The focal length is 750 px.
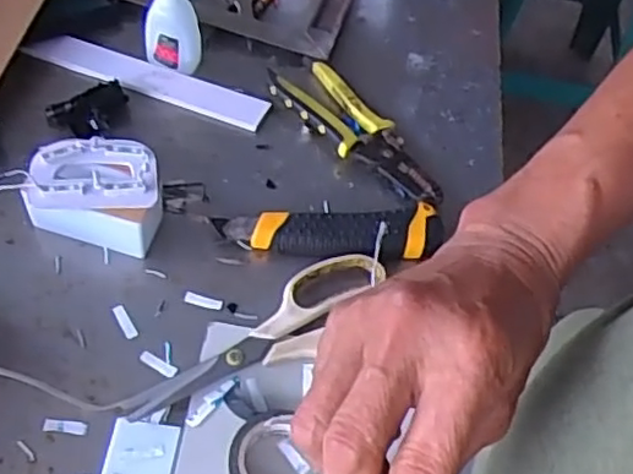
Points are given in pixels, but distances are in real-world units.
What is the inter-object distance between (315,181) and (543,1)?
59.23 inches

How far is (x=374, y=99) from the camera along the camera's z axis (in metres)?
0.623

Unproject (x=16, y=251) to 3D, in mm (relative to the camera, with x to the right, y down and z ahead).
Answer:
(-206, 10, 518)

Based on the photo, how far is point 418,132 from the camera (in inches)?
24.26

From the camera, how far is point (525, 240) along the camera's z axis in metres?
0.318

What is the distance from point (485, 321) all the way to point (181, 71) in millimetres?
429

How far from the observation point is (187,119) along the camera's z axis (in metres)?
0.599

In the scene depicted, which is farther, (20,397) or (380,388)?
(20,397)

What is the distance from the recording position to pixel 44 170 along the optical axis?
0.494 metres

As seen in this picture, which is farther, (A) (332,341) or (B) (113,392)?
(B) (113,392)

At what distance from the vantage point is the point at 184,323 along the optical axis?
49.7 cm

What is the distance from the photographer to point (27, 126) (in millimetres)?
577

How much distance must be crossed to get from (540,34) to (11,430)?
1.793 meters

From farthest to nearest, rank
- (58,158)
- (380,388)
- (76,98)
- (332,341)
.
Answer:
(76,98) → (58,158) → (332,341) → (380,388)

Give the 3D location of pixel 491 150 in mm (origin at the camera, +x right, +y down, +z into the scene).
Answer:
(144, -72, 620)

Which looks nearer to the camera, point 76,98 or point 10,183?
point 10,183

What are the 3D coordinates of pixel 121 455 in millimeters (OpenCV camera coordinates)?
(-114, 127, 441)

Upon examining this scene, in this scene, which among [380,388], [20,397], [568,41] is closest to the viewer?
[380,388]

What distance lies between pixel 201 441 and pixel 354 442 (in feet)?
0.721

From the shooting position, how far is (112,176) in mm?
502

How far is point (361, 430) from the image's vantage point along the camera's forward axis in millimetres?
254

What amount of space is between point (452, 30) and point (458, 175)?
0.592ft

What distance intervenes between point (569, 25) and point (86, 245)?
5.651 ft
